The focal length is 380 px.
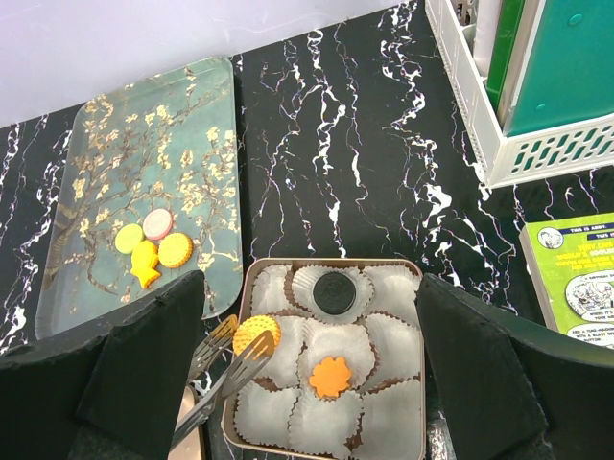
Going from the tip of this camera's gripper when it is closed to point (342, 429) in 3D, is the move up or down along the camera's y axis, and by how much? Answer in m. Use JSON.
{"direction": "down", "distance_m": 0.163}

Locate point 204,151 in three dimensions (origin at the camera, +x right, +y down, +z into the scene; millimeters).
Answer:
(-159, -123, 562)

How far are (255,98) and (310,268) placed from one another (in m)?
0.314

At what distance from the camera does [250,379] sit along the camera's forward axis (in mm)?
375

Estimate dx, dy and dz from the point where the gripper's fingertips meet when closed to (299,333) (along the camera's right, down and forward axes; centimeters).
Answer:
(-1.0, 8.7, 25.0)

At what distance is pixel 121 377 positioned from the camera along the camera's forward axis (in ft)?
0.284

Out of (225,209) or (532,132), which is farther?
(225,209)

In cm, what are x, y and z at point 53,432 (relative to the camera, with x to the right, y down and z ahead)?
(-4.5, 3.5, 6.5)

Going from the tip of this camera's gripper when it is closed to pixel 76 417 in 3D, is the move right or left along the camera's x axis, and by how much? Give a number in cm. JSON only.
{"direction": "left", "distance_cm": 4.3}

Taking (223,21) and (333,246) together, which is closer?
(333,246)

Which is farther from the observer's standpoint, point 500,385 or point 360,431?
point 360,431

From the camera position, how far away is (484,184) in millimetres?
434

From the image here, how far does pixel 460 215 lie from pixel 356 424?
24.9cm

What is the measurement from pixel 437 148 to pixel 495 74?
0.423 feet

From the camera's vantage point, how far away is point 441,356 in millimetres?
120

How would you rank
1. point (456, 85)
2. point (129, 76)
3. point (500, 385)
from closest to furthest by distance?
point (500, 385), point (456, 85), point (129, 76)

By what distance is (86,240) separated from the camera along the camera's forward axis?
21.86 inches

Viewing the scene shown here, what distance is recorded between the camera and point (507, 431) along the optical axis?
0.080 metres

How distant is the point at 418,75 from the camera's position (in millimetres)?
522

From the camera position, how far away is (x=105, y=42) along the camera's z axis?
0.605 m

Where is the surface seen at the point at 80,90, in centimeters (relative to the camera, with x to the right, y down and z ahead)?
(-42.6, -26.5, 68.5)

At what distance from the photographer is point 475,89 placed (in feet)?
1.322

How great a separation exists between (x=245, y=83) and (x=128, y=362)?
591 mm

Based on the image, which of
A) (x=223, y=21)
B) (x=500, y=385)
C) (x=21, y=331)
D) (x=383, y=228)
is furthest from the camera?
(x=223, y=21)

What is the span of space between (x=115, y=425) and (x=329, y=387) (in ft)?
1.013

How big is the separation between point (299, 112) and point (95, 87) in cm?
41.0

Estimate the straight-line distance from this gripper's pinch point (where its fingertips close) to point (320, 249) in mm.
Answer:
308
